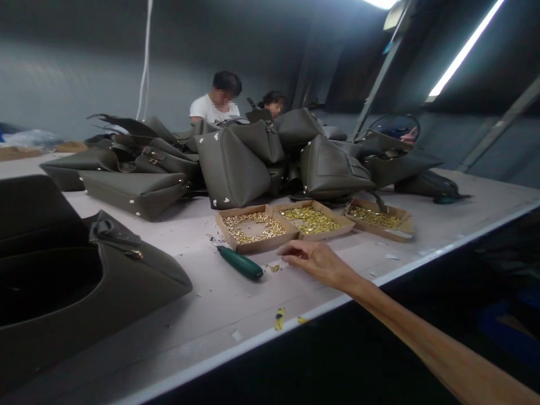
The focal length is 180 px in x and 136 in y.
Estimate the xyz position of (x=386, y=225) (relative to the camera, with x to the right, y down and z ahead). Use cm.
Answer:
(31.9, 8.5, 53.9)

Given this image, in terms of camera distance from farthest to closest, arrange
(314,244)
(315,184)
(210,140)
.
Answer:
(315,184) > (210,140) > (314,244)

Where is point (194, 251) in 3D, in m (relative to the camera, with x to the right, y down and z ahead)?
(-0.152, 0.133, 0.343)

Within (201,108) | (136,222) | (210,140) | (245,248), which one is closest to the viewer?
(245,248)

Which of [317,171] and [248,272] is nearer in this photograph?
[248,272]

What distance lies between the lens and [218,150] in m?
0.458

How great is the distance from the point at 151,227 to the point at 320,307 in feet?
1.296

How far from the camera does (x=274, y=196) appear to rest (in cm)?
62.4

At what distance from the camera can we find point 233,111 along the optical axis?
152.9 cm

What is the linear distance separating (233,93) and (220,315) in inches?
68.32

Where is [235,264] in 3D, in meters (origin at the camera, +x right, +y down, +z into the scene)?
(-0.061, 0.149, 0.315)

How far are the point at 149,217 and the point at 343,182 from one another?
525mm

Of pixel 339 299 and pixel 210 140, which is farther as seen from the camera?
pixel 210 140

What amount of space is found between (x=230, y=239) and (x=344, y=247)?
0.261 m

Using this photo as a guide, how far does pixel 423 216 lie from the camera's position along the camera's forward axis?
24.81 inches

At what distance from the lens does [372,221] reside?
21.50 inches

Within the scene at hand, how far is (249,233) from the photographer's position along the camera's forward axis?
1.363 ft

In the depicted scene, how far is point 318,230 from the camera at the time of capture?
45.4cm

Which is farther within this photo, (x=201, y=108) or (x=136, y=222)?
(x=201, y=108)

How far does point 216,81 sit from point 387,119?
1.444 meters

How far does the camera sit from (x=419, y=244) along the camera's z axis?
480 mm

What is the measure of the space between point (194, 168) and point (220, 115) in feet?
4.139

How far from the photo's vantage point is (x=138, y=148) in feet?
1.693
